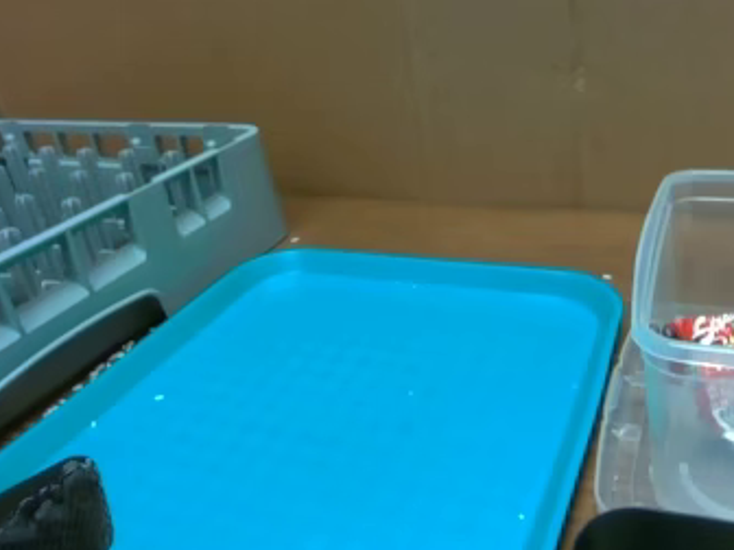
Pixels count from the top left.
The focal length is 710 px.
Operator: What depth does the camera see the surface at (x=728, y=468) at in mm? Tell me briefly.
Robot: The distance from the camera to the surface at (x=728, y=468) is 270 millimetres.
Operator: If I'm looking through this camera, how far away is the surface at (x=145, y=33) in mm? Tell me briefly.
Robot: In this image, the depth of the surface at (x=145, y=33) is roughly 757 millimetres.
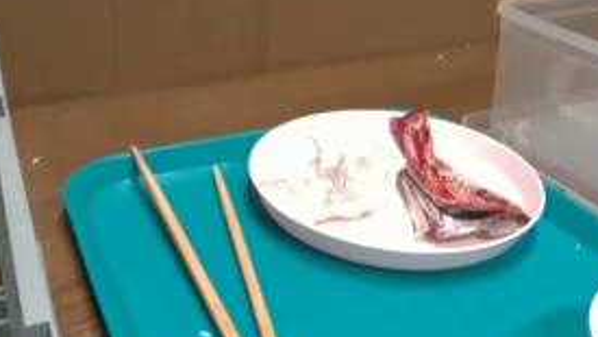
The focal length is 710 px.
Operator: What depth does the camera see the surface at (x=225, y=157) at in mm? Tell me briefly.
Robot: The distance from the camera to the surface at (x=225, y=157) is 508 millimetres.
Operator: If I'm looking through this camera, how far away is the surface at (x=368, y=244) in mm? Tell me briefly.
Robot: In this image, the depth of the surface at (x=368, y=244) is roughly 399 millimetres.
